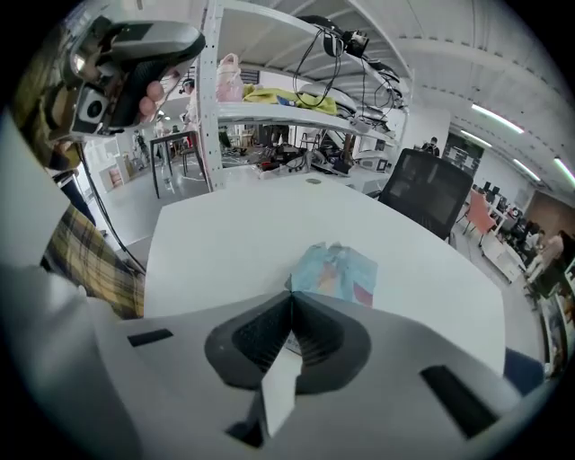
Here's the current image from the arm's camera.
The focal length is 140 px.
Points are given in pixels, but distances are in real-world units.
How far apart, point to point, are pixel (261, 206) and pixel (297, 262)? Tell me briefly. Answer: About 7.4 inches.
Identify whichever of pixel (223, 279) and pixel (311, 102) lies farther from the camera. Answer in a sentence. Answer: Pixel (311, 102) is the farther one.
I'd like the distance from the camera to pixel (183, 208). Tell me briefly. Answer: 12.2 inches or so.
How much distance lies between pixel (247, 213) and pixel (278, 194), point to point? Tell me briefly. Answer: Approximately 4.9 inches.
Need to know the nearer one: pixel (297, 262) or pixel (247, 213). Answer in a sentence. Answer: Pixel (297, 262) is closer.
Is it the case that pixel (278, 194) is closer to the camera than pixel (261, 206)? True or false? Answer: False
Checking: how far is pixel (183, 208) from pixel (311, 102)? Tell me briefly. Answer: Around 27.0 inches, point to point.
